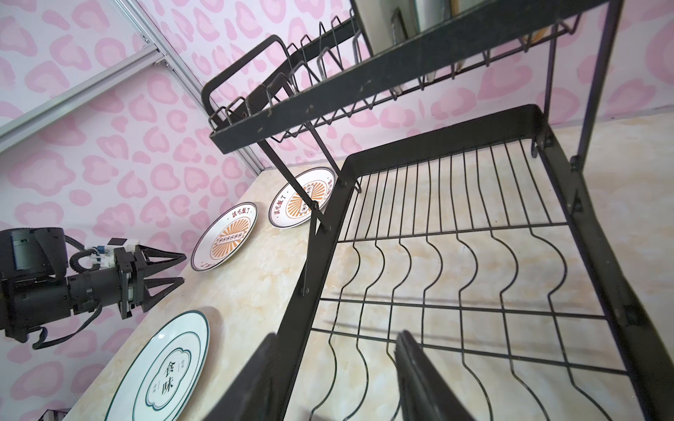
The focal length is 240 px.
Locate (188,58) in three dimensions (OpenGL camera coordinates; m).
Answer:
(-0.395, 0.388, -0.635)

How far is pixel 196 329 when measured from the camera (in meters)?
0.42

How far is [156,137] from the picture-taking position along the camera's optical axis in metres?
0.64

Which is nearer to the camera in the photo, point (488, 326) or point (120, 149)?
point (488, 326)

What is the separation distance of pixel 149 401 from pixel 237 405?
0.48m

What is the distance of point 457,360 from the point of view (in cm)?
22.4

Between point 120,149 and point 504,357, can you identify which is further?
point 120,149

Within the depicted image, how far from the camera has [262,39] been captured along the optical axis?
501mm

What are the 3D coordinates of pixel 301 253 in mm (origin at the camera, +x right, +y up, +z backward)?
(-62, -72, -439)

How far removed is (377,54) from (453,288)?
0.24 m

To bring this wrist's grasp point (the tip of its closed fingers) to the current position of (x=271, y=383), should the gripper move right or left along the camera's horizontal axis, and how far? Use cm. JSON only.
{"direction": "left", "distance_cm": 2.1}

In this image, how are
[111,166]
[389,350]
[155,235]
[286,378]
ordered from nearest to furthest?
1. [389,350]
2. [286,378]
3. [111,166]
4. [155,235]

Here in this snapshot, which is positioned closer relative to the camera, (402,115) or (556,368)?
(556,368)

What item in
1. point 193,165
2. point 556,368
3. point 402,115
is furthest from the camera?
point 193,165

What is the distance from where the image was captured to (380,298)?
0.987ft

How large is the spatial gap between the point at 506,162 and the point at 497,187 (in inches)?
1.84

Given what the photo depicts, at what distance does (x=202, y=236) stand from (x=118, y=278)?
0.844ft

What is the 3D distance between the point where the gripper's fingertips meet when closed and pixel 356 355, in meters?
0.21

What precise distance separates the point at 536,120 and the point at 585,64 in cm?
10.1

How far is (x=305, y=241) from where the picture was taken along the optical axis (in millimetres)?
453

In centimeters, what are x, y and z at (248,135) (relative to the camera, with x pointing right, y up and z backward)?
(-6.8, 5.7, -18.5)

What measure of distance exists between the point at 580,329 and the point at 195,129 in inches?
34.33

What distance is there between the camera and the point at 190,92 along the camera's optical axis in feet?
2.23

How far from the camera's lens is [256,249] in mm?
518

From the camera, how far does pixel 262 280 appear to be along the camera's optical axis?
1.458ft

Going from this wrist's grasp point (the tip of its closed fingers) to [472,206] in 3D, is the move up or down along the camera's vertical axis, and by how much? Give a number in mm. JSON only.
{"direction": "up", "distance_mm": 58}

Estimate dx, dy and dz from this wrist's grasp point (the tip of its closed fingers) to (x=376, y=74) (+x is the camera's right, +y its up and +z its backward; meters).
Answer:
(0.024, 0.121, -0.034)
